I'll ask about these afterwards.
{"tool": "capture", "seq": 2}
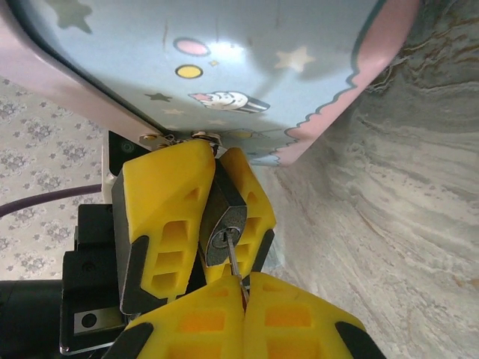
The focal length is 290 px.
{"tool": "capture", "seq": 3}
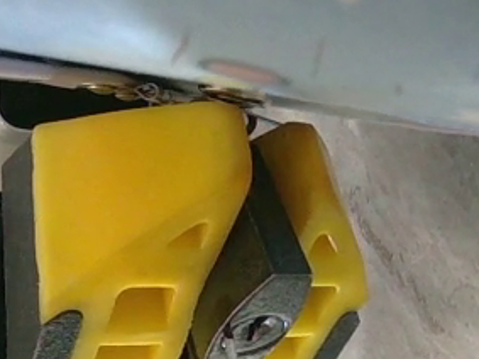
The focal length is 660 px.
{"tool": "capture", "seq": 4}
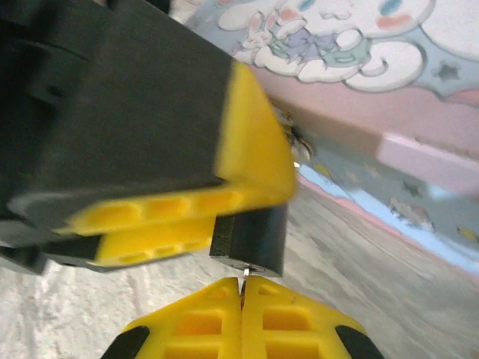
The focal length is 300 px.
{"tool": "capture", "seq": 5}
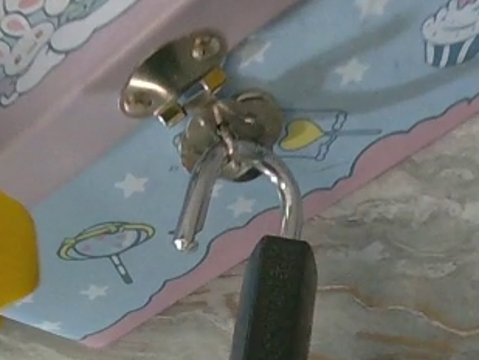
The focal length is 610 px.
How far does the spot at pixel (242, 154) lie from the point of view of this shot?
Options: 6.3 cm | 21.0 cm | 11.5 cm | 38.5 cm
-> 11.5 cm
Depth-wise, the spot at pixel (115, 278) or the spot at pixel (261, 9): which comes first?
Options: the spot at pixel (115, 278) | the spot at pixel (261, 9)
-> the spot at pixel (261, 9)
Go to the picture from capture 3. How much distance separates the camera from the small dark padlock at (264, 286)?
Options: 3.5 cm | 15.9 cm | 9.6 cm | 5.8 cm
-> 9.6 cm
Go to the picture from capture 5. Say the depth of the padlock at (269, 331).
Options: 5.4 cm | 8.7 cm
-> 8.7 cm
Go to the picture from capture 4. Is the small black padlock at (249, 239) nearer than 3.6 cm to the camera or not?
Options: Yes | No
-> No
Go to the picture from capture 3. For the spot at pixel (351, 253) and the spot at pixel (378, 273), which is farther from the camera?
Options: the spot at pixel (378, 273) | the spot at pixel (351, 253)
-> the spot at pixel (378, 273)
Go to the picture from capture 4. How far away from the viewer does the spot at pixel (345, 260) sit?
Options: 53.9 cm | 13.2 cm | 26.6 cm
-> 13.2 cm
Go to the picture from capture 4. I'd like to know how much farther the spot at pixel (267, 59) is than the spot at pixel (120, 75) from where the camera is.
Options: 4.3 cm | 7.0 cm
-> 4.3 cm
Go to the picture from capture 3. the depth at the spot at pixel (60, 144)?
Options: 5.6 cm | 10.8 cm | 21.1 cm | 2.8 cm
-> 10.8 cm
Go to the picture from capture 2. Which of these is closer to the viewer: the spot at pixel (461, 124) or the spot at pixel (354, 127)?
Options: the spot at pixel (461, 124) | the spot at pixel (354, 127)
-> the spot at pixel (461, 124)
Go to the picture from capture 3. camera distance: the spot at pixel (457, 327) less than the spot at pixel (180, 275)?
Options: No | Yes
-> No
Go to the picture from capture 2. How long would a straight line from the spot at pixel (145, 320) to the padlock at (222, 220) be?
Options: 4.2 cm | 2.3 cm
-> 4.2 cm
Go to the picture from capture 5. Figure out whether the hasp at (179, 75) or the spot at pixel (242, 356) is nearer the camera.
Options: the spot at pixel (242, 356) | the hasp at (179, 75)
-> the spot at pixel (242, 356)
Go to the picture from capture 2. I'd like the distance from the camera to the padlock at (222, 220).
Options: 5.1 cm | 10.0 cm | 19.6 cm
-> 10.0 cm
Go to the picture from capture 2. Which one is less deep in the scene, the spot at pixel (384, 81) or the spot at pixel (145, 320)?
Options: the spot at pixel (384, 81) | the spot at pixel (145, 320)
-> the spot at pixel (145, 320)
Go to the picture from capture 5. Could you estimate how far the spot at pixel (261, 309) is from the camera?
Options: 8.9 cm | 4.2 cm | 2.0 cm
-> 8.9 cm
